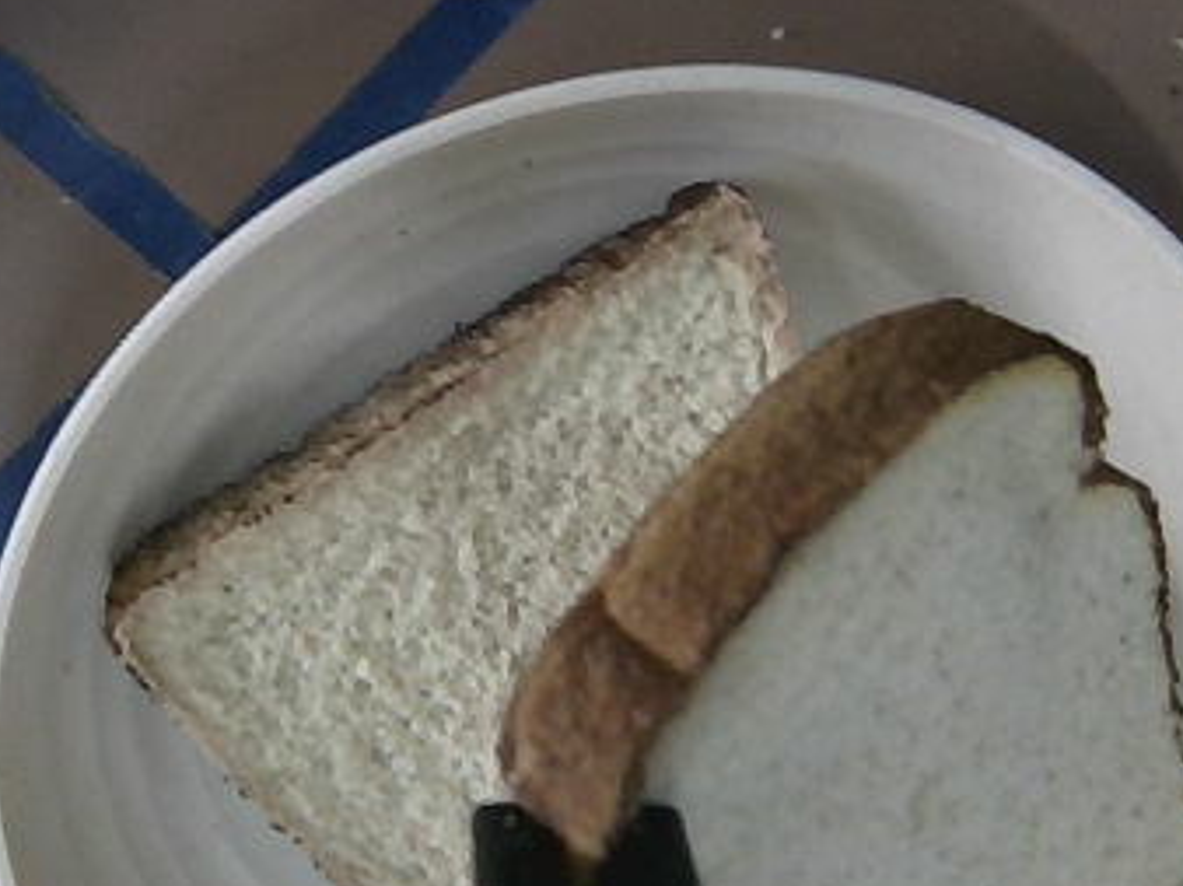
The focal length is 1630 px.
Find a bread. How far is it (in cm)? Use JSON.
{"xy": [334, 618], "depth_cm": 23.0}
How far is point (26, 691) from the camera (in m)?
0.23
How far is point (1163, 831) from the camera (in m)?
0.20
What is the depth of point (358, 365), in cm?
23.1
